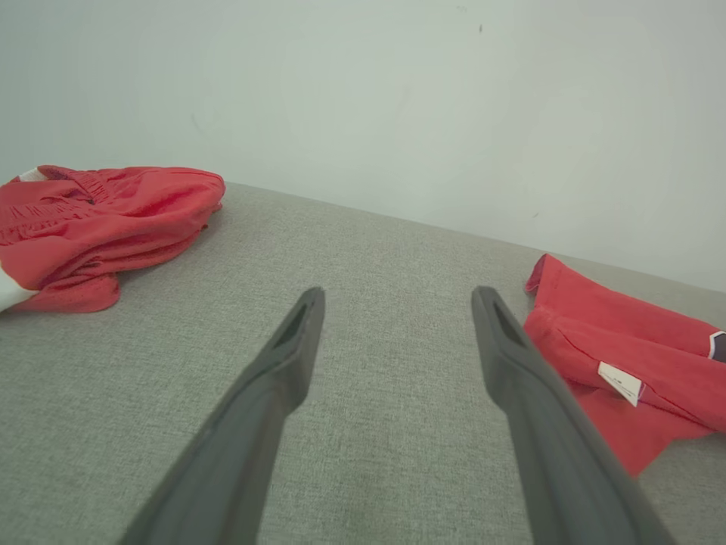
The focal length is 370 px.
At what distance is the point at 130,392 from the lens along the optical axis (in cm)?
20.6

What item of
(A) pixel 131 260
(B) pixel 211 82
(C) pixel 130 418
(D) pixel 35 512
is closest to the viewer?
(D) pixel 35 512

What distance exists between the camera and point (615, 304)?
1.005ft

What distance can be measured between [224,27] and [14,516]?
611 millimetres

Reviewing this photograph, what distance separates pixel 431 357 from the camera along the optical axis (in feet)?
0.823

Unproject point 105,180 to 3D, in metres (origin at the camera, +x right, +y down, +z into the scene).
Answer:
(-0.235, -0.084, 0.352)

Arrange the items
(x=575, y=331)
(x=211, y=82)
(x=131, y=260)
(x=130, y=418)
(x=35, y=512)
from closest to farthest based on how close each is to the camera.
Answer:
(x=35, y=512)
(x=130, y=418)
(x=575, y=331)
(x=131, y=260)
(x=211, y=82)

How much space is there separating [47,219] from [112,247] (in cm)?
5.8

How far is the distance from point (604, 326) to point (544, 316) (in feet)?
0.299

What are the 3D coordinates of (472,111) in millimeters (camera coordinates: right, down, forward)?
(170, -249, 565)

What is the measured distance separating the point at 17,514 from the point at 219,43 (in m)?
0.606

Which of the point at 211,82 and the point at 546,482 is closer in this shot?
the point at 546,482

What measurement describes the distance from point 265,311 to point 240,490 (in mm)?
213

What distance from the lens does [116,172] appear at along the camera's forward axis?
1.180 ft

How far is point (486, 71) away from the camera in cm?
53.7

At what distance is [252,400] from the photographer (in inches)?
2.89

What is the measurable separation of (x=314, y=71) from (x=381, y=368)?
0.497m

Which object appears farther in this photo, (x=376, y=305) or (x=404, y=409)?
(x=376, y=305)

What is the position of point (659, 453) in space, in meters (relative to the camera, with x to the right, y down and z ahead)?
(0.192, 0.117, 0.211)

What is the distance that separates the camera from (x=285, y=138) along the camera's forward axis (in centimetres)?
61.8

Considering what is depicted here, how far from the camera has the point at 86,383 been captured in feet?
0.681

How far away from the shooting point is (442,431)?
0.207 m

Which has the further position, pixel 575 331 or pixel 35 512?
pixel 575 331
